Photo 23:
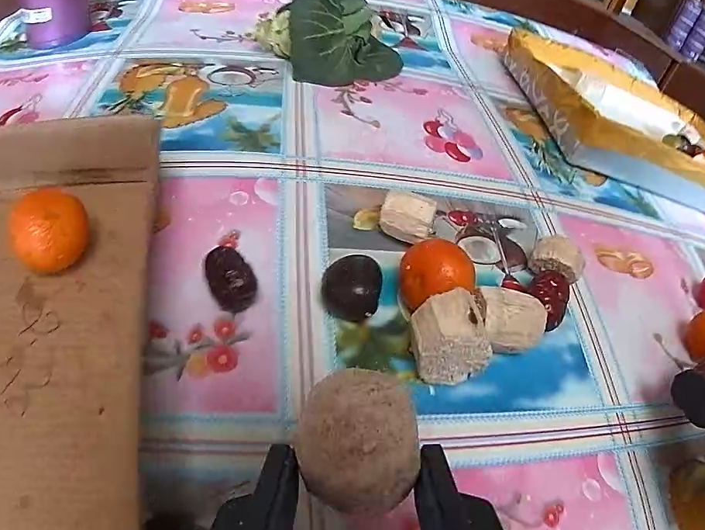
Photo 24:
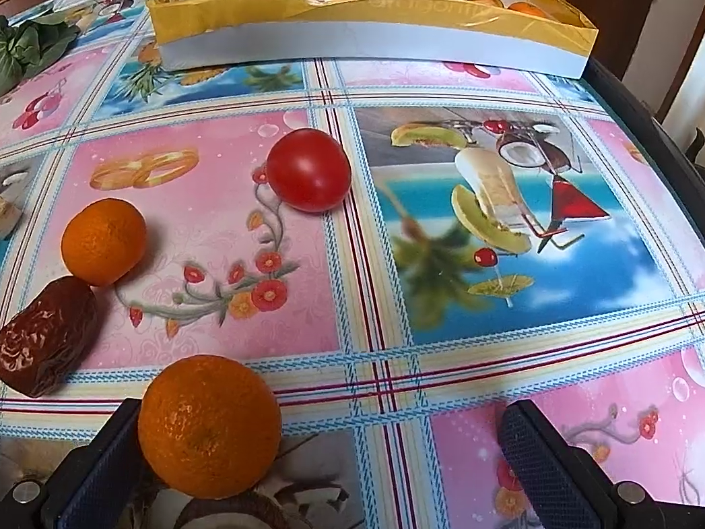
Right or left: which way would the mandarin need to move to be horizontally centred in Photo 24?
Right.

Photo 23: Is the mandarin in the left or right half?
Left.

